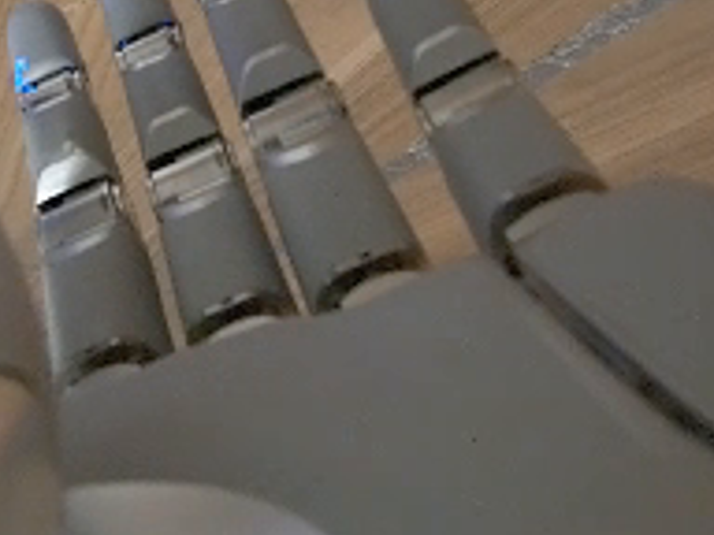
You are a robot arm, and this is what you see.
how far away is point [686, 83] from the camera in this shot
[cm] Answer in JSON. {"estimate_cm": 41.3}
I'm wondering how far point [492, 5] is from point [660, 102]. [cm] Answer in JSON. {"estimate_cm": 11.8}
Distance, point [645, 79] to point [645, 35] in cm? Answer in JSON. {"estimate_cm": 3.7}
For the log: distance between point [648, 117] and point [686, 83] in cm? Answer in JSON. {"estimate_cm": 2.8}
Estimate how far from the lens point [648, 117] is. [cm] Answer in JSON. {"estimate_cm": 43.9}
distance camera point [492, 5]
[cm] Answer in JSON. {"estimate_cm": 34.4}
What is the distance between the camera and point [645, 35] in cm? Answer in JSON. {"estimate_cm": 37.3}
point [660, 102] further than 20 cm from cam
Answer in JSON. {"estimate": true}
